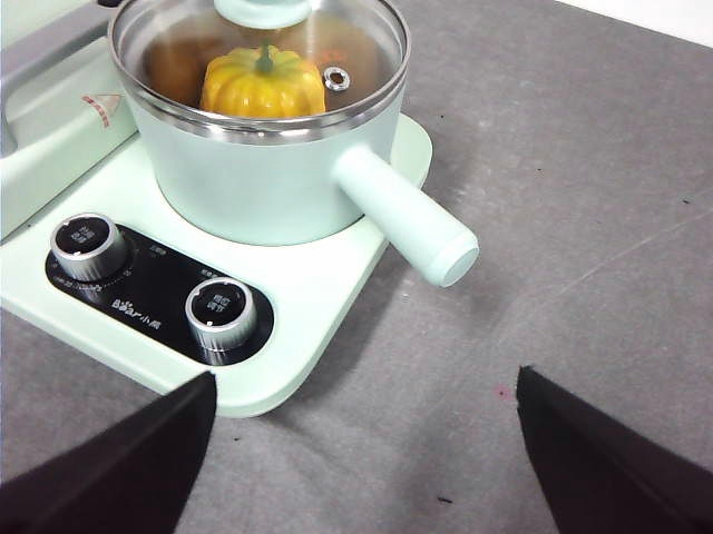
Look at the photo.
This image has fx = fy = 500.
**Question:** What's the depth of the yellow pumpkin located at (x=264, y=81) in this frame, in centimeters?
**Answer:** roughly 31.0 cm

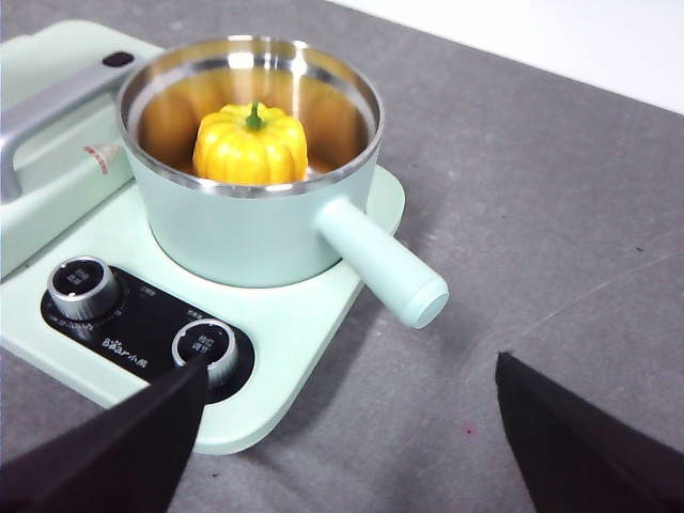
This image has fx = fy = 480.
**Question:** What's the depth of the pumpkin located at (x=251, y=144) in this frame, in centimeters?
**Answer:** roughly 32.2 cm

